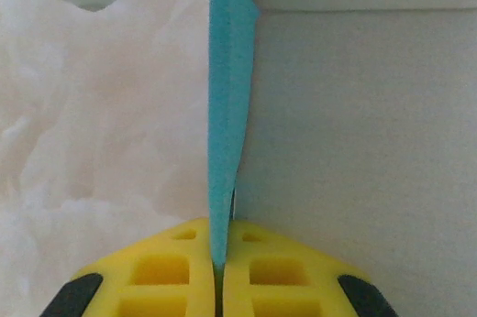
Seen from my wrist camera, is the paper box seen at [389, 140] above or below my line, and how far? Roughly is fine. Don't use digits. Three centimetres up
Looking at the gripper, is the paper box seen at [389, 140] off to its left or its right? Right
